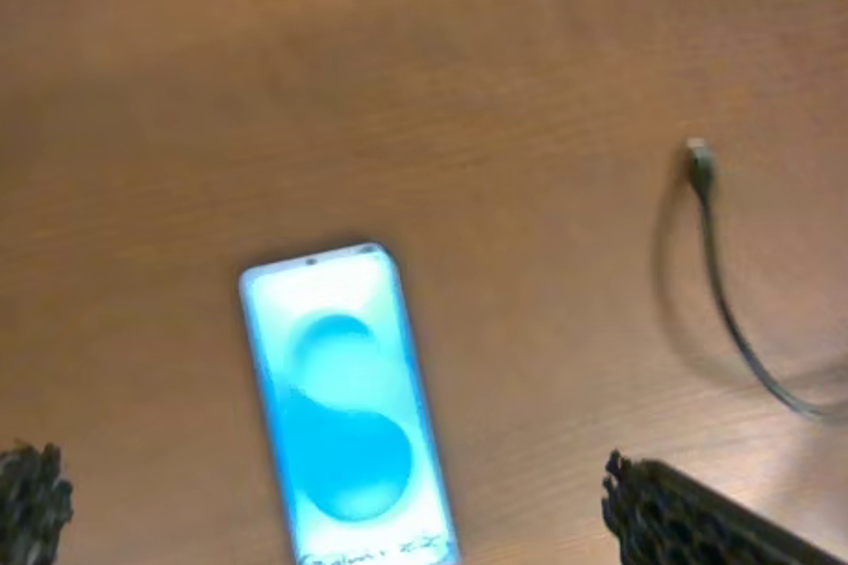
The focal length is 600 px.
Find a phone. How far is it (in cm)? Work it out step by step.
Position in the image: (321, 299)
Opposite edges: (271, 435), (423, 404)
Size in pixels = sqrt((423 - 271)^2 + (435 - 404)^2) = 155 px
True size ≈ 7.8 cm
Depth = focal length * true size / size in pixels = 600 * 7.8 / 155 = 30.2 cm
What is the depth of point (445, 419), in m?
0.30
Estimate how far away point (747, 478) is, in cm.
29.9
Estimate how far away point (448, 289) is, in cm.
31.0
